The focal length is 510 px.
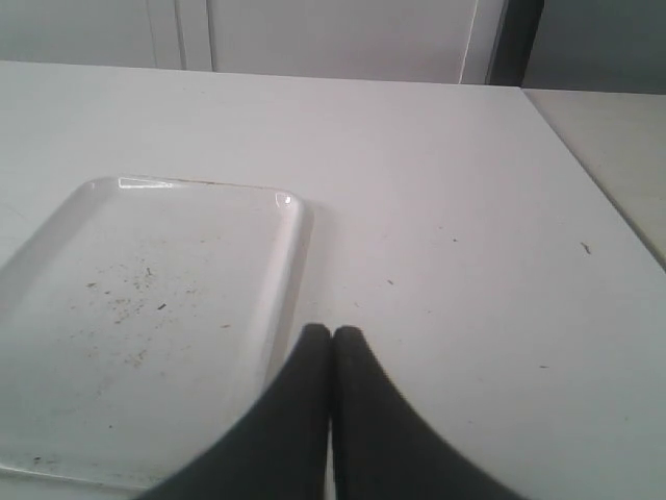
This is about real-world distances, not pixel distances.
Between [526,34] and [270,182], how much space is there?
2.490ft

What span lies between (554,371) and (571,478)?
6.8cm

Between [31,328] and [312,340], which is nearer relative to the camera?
[312,340]

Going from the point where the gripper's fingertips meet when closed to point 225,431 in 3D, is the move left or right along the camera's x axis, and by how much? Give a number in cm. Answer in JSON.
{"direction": "left", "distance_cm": 5.5}

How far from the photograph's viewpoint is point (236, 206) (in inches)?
17.13

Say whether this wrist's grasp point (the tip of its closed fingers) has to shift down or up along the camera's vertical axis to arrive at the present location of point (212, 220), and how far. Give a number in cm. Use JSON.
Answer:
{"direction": "up", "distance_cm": 3.8}

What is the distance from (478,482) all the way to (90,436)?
0.848 feet

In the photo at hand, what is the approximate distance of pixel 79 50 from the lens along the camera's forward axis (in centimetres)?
113.1

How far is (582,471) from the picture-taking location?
263mm

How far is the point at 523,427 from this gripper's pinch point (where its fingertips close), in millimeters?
207

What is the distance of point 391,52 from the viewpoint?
1076 mm

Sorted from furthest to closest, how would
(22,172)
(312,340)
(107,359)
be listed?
(22,172) → (107,359) → (312,340)

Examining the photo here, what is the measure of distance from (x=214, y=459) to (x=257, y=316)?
0.275 metres

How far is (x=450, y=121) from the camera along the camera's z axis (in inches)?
23.59

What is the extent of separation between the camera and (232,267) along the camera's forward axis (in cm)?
37.4

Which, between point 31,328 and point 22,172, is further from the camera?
point 22,172

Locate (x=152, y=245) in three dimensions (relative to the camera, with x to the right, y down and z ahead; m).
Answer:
(-0.135, 0.013, 0.389)

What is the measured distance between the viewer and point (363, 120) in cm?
59.1

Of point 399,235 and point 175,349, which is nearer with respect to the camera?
point 175,349

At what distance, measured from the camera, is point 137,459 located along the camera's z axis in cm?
25.7

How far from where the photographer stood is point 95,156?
0.496m

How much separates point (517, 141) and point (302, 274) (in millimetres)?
322

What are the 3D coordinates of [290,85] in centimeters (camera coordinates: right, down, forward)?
(-5.3, -18.4, 66.7)

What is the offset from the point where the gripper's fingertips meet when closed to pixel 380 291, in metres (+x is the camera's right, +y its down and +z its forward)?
(0.035, 0.013, 0.243)

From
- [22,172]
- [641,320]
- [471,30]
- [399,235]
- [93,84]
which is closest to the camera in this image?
[641,320]

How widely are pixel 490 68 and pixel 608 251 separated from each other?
75.5 centimetres

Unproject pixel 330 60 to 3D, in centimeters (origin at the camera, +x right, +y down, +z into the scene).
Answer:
(-0.3, -35.6, 110.2)
